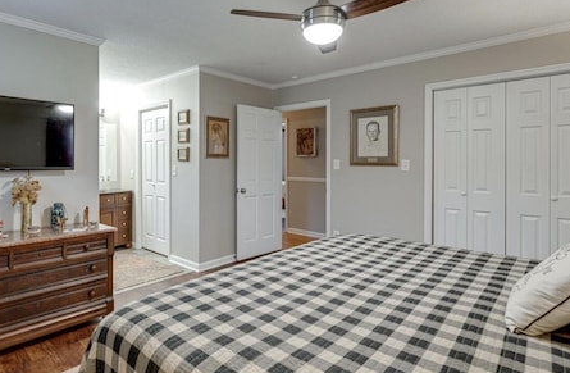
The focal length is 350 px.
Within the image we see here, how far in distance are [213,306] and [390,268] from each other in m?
1.02

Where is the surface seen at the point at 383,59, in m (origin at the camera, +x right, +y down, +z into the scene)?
(1.02, -1.36, 3.82)

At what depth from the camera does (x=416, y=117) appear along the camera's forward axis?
3775 millimetres

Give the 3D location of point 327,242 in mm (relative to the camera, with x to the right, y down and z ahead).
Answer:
(263, 371, 2394)

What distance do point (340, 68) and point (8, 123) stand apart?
11.0 ft

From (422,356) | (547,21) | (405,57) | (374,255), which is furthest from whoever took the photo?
(405,57)

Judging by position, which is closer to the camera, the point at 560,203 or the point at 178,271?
the point at 560,203

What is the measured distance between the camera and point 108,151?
4882mm

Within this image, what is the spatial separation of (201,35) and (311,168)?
136 inches

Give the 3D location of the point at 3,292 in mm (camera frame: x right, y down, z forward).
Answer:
(-1832, 691, 2065)

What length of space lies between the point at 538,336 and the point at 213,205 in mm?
3265

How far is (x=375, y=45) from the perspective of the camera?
334 cm

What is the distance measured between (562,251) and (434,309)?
1.99 feet

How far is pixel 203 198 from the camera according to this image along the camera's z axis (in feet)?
12.9

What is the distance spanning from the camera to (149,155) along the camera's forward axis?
457 cm

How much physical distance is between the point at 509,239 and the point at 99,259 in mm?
3546

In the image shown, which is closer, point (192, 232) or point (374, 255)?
point (374, 255)

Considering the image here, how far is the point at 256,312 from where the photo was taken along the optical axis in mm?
1295

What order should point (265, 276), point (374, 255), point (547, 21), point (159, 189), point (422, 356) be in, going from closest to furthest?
point (422, 356) < point (265, 276) < point (374, 255) < point (547, 21) < point (159, 189)

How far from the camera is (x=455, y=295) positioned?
1.58 metres

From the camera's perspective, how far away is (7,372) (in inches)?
77.1

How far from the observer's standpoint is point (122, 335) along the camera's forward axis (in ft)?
3.70

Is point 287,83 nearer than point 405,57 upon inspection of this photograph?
No
